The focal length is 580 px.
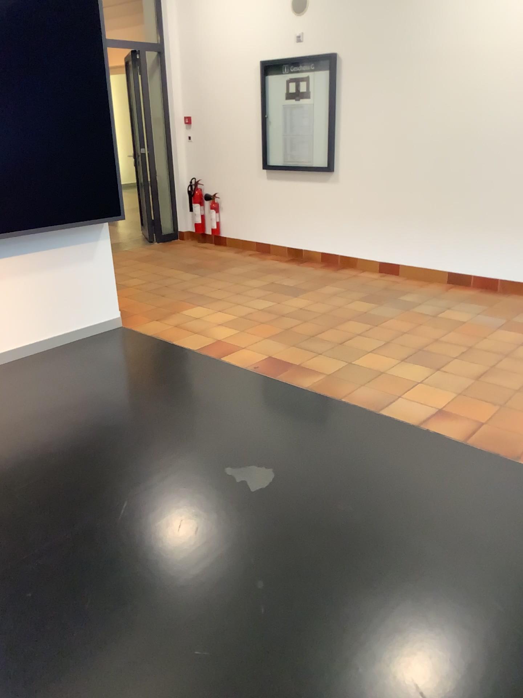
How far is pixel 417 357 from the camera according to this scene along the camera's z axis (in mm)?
3889

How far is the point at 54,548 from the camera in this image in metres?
2.21

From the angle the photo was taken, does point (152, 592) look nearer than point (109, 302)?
Yes

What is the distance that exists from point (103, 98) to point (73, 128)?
0.97ft

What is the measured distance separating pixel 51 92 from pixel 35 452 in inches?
86.8

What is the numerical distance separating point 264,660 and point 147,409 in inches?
69.5

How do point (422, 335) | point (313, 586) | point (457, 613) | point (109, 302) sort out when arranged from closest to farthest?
1. point (457, 613)
2. point (313, 586)
3. point (422, 335)
4. point (109, 302)

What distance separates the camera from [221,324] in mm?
4566

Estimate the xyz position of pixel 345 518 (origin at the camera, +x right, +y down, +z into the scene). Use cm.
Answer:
(35, 72, 234)

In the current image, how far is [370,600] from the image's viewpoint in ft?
6.36

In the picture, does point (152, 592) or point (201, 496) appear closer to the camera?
point (152, 592)

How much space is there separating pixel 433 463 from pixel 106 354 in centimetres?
236

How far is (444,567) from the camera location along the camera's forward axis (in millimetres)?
2072

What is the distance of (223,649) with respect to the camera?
5.80ft

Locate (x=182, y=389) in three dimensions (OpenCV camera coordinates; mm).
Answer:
(-471, 294, 3494)

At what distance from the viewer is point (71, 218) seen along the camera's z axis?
381 centimetres

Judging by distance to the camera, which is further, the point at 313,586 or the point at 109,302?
the point at 109,302

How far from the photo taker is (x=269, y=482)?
2.58 meters

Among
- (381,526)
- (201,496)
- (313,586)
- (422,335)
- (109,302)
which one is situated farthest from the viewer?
(109,302)

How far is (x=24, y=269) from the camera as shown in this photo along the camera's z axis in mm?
3895

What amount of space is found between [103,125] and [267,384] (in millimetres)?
2052

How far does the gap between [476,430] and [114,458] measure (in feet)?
6.00

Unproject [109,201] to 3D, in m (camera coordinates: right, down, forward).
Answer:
(-1.06, -0.98, 4.05)
